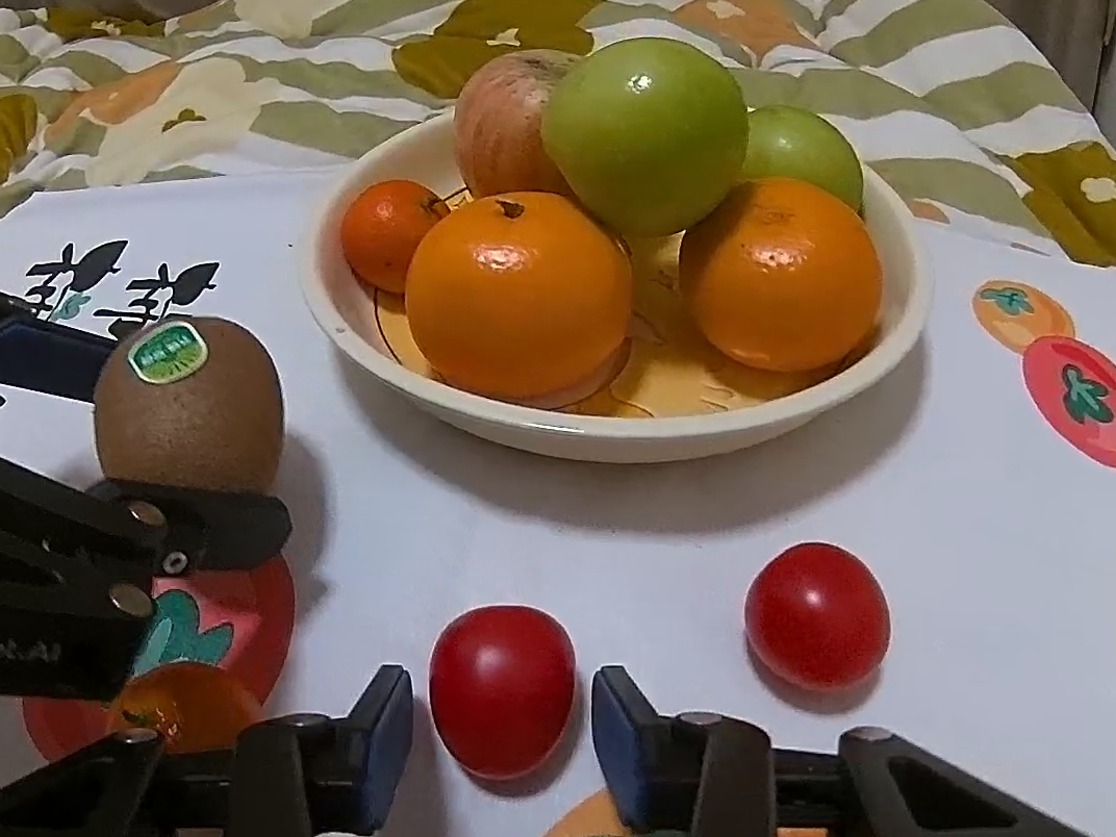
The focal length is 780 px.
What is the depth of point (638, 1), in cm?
94.8
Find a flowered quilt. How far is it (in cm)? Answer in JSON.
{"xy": [277, 91], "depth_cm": 80.7}
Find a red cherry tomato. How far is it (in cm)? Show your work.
Pixel: (503, 689)
Endpoints: (502, 605), (502, 783)
Apparent span = 783 - 605 = 178 px
Physical span: about 3.7 cm
Distance = focal length * physical span / apparent span = 780 * 3.7 / 178 = 16.2 cm
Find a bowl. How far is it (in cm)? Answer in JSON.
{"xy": [912, 320], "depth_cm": 18.7}
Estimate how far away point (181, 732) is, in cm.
13.7
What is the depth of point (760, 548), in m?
0.190
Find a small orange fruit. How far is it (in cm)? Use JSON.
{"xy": [183, 705], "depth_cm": 14.4}
